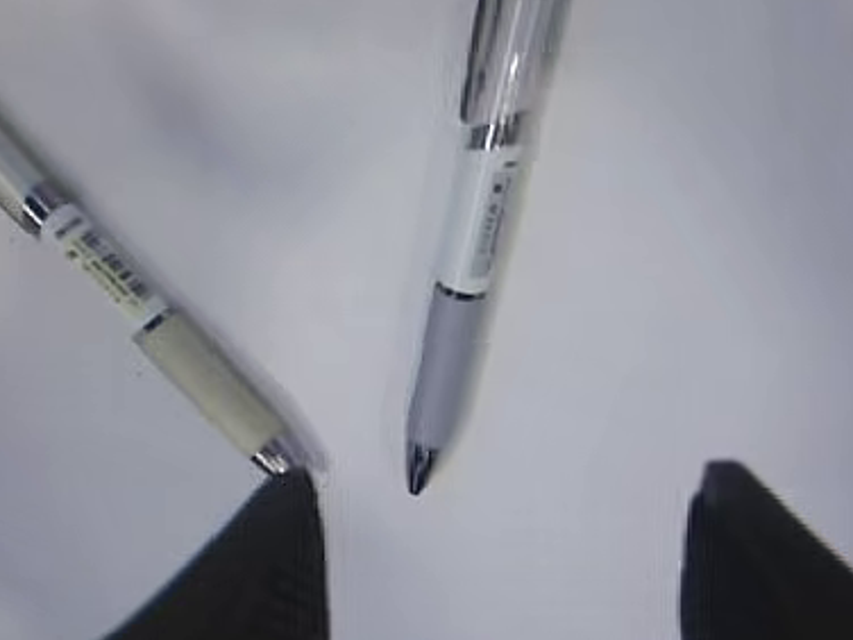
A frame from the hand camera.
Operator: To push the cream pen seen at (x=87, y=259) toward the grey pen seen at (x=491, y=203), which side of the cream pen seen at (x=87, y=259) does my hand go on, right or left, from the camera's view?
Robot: Left.
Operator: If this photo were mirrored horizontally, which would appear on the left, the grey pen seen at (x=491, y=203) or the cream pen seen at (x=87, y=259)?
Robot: The grey pen.
